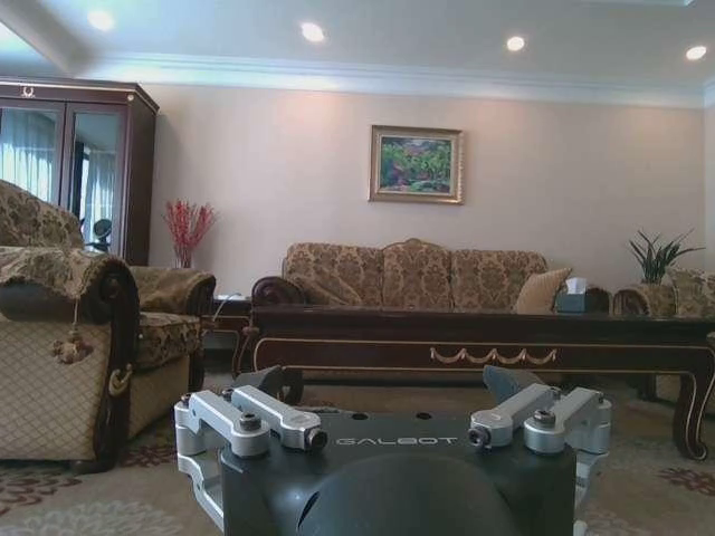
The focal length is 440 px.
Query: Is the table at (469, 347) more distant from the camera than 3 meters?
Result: No
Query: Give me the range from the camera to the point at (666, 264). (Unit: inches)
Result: 137.9 inches
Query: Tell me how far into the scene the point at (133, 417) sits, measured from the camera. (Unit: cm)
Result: 154.9 centimeters
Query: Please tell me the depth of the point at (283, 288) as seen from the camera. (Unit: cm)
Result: 277.4 centimeters
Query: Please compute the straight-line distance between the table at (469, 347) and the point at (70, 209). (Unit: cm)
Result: 297.4 centimeters
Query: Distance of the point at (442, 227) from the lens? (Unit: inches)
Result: 149.2 inches
